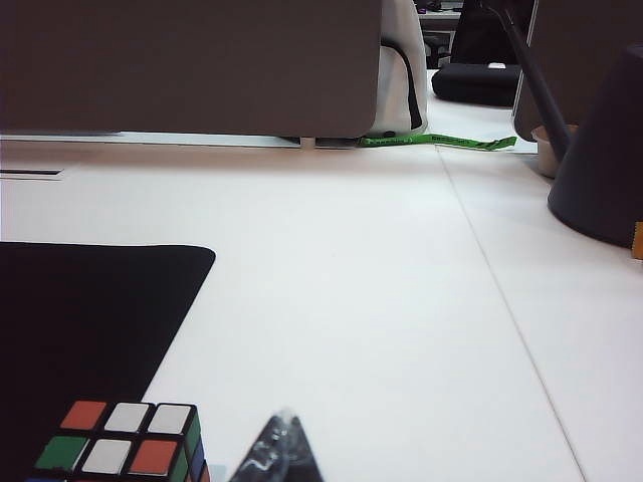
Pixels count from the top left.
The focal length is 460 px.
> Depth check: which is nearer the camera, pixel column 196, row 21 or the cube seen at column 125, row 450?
the cube seen at column 125, row 450
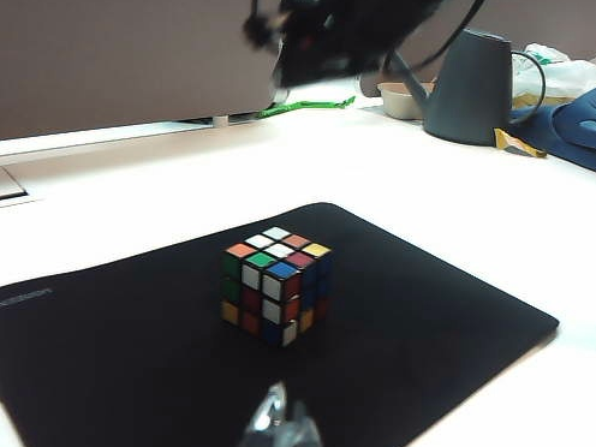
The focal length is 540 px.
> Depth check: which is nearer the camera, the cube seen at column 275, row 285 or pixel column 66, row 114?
the cube seen at column 275, row 285
